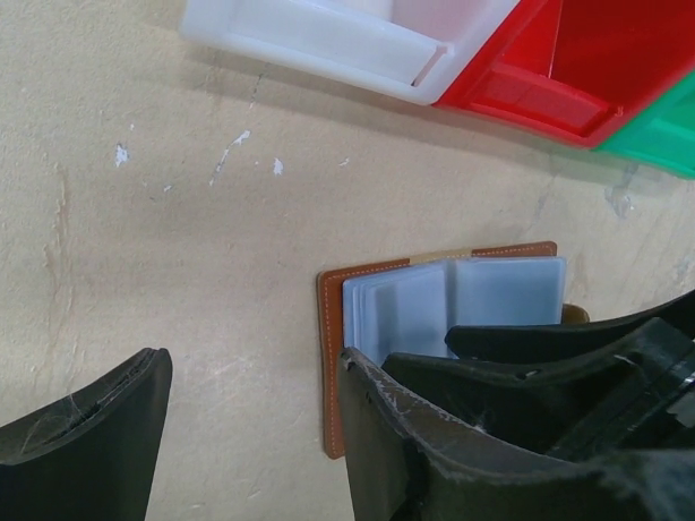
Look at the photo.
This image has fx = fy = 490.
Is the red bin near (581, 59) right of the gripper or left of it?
right
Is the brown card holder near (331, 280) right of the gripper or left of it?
right
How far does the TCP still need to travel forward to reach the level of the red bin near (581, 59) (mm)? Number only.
195
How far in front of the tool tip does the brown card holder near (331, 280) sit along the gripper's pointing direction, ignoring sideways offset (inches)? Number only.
3.3
